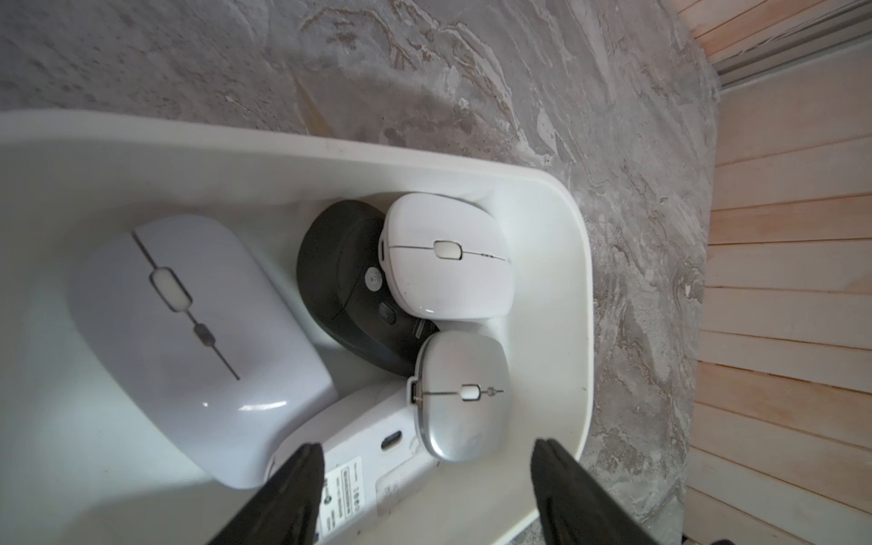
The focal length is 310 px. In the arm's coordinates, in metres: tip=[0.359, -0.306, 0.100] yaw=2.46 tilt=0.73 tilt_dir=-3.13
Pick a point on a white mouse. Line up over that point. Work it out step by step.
White mouse: pixel (443, 248)
Where the gripper would land: (354, 388)
Error right in the picture ≈ 0.032 m
Error up in the picture ≈ 0.062 m
Picture right, in the arm's axes = (cos(yaw), sin(yaw)) = (cos(2.46), sin(2.46)) = (-0.777, 0.630)
Picture up, in the arm's axes = (-sin(yaw), cos(yaw)) = (-0.630, -0.777)
Move = error right · picture right + error up · picture up = 0.032 · (-0.777, 0.630) + 0.062 · (-0.630, -0.777) = (-0.064, -0.028) m
Target = tip + move = (0.359, -0.306) + (-0.064, -0.028) = (0.295, -0.334) m
Distance to move = √((-0.064)² + (-0.028)²) = 0.070 m
Already lined up (within 0.02 m)? 0.070 ≥ 0.02, so no
